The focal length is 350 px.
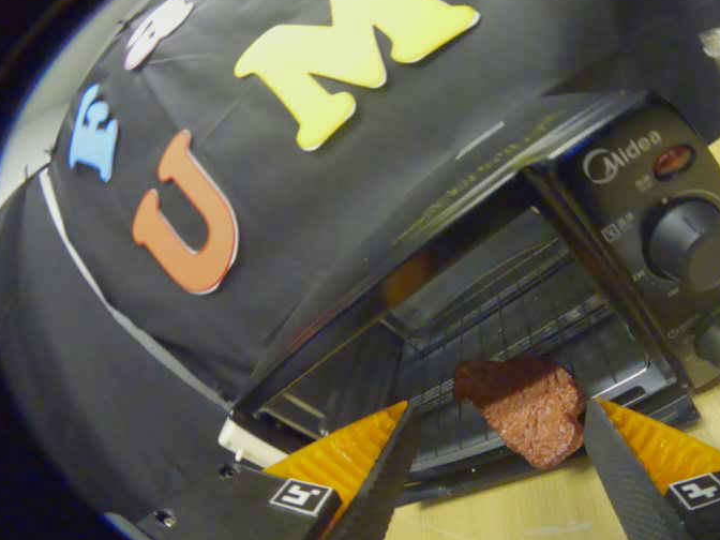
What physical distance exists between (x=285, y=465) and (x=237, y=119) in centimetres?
58.2

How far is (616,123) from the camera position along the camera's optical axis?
0.240 feet

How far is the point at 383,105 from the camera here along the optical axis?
444mm

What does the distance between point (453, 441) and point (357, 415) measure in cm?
9.2

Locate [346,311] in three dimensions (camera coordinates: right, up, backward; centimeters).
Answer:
(-0.6, -2.0, -15.3)

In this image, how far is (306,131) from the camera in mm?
494

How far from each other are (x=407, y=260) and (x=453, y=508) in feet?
0.848

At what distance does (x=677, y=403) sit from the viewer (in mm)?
115

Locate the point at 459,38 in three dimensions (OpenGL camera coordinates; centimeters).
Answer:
(9.7, 37.1, -36.3)

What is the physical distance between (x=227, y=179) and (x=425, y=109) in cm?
36.2

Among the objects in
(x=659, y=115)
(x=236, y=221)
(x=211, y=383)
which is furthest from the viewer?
(x=211, y=383)

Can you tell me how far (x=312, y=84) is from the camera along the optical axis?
1.519 feet

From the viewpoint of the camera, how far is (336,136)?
1.589 feet

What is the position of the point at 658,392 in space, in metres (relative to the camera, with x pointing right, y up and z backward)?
(0.159, -0.083, -0.125)

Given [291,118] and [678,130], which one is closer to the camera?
[678,130]

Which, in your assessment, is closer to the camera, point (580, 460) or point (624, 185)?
point (624, 185)

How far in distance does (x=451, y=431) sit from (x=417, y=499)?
0.268 ft

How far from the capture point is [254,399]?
0.228 meters

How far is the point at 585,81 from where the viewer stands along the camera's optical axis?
0.324 m

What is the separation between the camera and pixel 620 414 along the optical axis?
9.2 centimetres

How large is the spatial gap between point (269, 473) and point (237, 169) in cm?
56.6

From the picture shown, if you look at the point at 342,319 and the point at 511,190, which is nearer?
the point at 511,190

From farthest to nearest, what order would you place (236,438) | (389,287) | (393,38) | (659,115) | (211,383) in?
(211,383), (236,438), (393,38), (389,287), (659,115)
